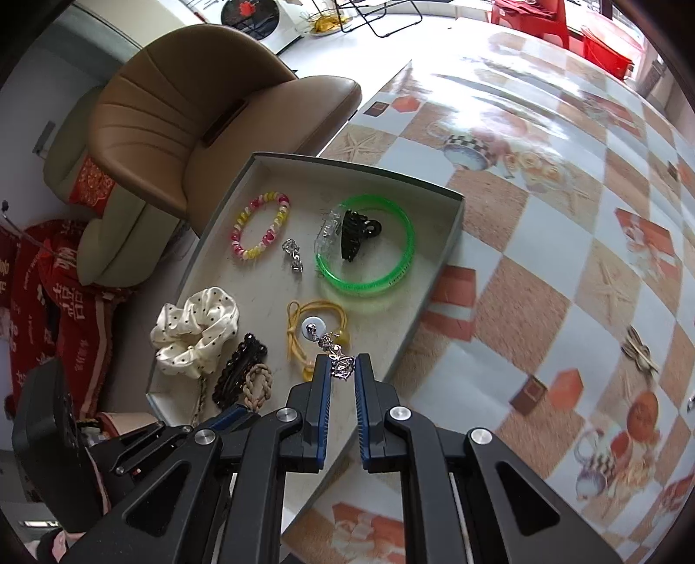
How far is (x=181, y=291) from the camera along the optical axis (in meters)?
0.231

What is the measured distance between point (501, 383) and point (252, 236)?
248 millimetres

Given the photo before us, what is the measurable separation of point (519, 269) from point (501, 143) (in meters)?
0.121

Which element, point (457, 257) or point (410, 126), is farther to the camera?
point (410, 126)

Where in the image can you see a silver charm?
[341, 367]

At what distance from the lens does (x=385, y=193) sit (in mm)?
191

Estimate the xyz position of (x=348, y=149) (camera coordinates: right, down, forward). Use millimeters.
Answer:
(7, -144, 234)

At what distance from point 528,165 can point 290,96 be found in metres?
0.549

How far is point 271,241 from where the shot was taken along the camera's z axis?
0.766 ft

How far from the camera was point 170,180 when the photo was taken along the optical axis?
0.541 m

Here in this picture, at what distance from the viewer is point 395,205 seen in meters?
0.186

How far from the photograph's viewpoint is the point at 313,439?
72 mm

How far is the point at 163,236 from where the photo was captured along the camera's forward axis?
3.432ft

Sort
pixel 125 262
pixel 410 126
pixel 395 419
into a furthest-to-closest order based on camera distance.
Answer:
1. pixel 125 262
2. pixel 410 126
3. pixel 395 419

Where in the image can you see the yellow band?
(295, 343)

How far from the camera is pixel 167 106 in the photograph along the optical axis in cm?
49.5

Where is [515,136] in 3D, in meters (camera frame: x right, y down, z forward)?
(0.162, -0.149, 0.175)

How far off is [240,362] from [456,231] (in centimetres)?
19.7

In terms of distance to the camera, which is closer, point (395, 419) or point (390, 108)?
point (395, 419)
